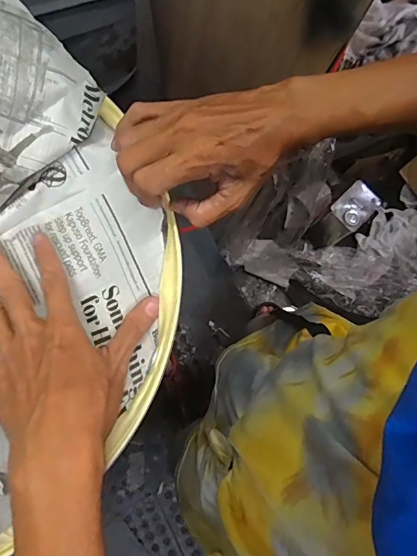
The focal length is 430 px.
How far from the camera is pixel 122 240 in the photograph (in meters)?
0.39

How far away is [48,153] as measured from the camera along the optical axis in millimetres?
366

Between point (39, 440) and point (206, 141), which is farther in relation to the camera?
point (206, 141)

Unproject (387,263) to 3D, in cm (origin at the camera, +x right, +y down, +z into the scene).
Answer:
(58.9, -4.6, 141.5)

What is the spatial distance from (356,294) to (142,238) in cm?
116.9

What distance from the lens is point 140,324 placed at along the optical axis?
0.34 meters

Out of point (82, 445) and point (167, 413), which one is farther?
point (167, 413)

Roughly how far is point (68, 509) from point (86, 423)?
0.05 metres

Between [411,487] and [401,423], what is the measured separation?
0.03 meters

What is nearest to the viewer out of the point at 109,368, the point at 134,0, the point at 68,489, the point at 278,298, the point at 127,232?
the point at 68,489

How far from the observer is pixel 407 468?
20.1 cm

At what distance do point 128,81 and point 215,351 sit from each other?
35.45 inches

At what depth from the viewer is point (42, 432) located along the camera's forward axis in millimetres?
262

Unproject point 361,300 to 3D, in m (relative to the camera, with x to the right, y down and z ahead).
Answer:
(0.503, 0.075, 1.413)

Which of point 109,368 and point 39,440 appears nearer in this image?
point 39,440

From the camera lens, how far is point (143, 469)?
124.8 cm

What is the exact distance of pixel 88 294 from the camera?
381 mm

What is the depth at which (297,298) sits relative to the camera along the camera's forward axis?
4.630 ft

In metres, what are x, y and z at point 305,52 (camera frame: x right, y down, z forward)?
(0.142, -0.329, 0.629)

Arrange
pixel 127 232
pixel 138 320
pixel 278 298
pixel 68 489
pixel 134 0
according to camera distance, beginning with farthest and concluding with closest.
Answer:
pixel 278 298 → pixel 134 0 → pixel 127 232 → pixel 138 320 → pixel 68 489

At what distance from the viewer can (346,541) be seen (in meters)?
0.25

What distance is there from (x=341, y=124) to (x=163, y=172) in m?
0.15

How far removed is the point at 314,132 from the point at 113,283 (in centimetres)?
21.0
